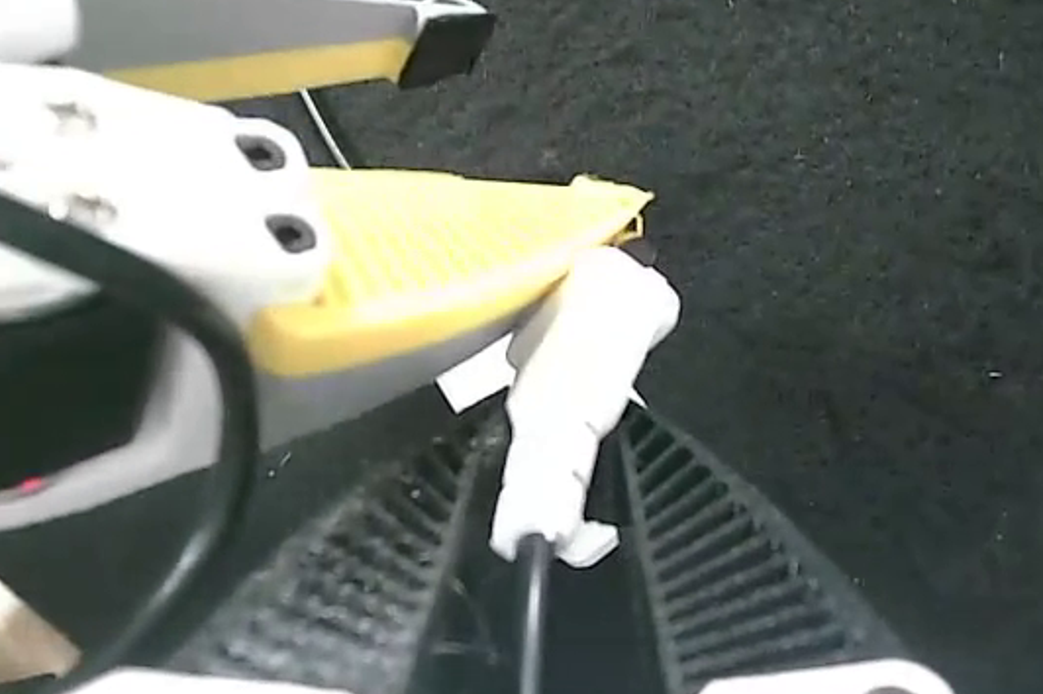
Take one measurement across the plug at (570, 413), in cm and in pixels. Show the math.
True size ≈ 3.8 cm
Endpoints: (535, 532), (619, 250)
Apparent size = √((619 − 535)² + (532 − 250)²) = 294 px
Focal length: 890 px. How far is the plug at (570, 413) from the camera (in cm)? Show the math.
Depth = focal length × true size ÷ apparent size = 890 × 3.8 ÷ 294 = 11.5 cm
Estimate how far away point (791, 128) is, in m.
0.20
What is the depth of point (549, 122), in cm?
20.6
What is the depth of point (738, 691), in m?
0.08
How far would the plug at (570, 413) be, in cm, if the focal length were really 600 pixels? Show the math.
Depth = focal length × true size ÷ apparent size = 600 × 3.8 ÷ 294 = 7.8 cm
